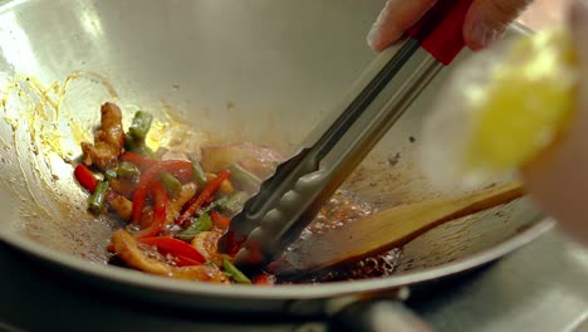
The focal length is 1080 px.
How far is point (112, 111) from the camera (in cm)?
73.2
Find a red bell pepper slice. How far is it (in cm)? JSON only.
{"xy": [174, 247], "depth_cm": 66.9}
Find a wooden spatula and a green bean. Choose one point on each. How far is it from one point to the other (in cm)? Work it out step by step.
Wooden spatula: pixel (387, 230), depth ≈ 63.5 cm
Green bean: pixel (196, 228), depth ≈ 69.8 cm
Difference across the image ≈ 11.8 cm
Depth difference = 69.8 − 63.5 = 6.3 cm
Straight-line distance = √(difference across the image² + depth difference²) = √(11.8² + 6.3²) = 13.4 cm
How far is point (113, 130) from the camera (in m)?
0.728
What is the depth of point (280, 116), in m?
0.790
